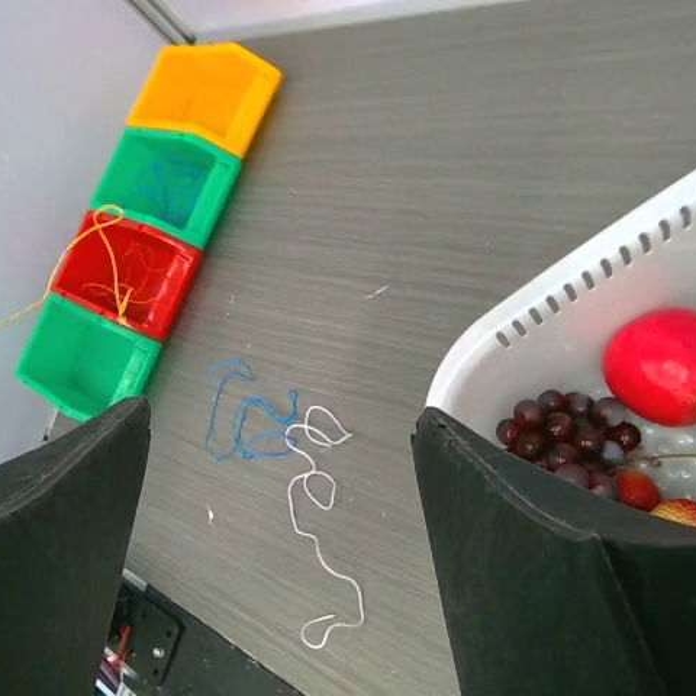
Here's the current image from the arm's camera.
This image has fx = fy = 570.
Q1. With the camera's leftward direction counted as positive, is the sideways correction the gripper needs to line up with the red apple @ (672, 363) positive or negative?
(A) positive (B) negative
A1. (B) negative

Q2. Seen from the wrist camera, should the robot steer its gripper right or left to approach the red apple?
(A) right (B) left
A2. (A) right

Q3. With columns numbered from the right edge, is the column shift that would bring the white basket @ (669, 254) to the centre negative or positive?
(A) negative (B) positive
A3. (B) positive

